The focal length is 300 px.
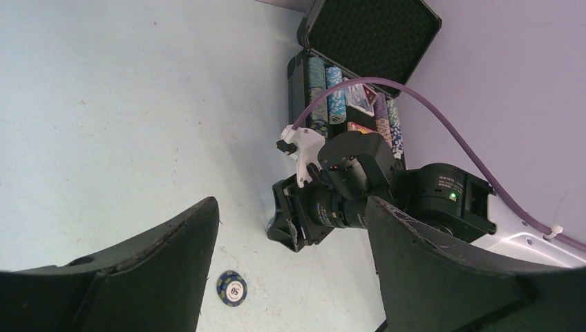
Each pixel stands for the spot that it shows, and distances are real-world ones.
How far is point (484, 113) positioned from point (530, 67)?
0.128 metres

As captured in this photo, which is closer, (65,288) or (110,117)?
(65,288)

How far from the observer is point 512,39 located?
658 millimetres

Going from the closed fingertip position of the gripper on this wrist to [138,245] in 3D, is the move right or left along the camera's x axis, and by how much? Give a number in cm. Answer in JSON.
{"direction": "left", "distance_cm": 4.4}

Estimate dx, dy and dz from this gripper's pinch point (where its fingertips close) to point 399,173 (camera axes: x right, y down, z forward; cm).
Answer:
(11.4, -1.0, 16.9)

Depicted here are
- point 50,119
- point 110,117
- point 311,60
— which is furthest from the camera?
point 311,60

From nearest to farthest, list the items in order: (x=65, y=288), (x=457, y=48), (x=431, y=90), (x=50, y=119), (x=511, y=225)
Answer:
(x=65, y=288)
(x=511, y=225)
(x=50, y=119)
(x=457, y=48)
(x=431, y=90)

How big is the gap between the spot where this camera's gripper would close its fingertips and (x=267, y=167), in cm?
36.3

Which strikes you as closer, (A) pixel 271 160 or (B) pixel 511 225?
(B) pixel 511 225

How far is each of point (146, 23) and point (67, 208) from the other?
0.279m

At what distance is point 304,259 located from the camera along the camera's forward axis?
1.672 feet

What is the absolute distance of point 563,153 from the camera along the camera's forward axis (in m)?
0.631

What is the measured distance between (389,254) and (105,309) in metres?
0.092

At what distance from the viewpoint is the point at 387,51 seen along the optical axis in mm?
692

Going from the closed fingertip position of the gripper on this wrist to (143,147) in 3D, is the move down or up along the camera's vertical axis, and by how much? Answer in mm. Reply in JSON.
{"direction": "up", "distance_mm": 43}

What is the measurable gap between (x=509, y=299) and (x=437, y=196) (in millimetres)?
250

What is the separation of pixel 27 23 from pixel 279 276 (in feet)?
1.496

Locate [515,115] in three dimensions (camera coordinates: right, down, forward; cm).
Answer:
(51.0, -11.9, 67.7)

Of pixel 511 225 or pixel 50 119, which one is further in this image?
pixel 50 119

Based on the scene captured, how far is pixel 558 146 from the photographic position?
63.4 centimetres

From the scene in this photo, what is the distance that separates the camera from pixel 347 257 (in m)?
0.580

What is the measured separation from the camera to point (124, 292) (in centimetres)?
6.8

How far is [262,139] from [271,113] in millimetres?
60

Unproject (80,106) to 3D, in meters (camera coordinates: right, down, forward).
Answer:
(-0.253, -0.071, 0.348)

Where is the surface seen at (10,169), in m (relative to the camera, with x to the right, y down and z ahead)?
(-0.284, 0.002, 0.295)

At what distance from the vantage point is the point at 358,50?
0.656 meters

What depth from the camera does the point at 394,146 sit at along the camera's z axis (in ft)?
2.269
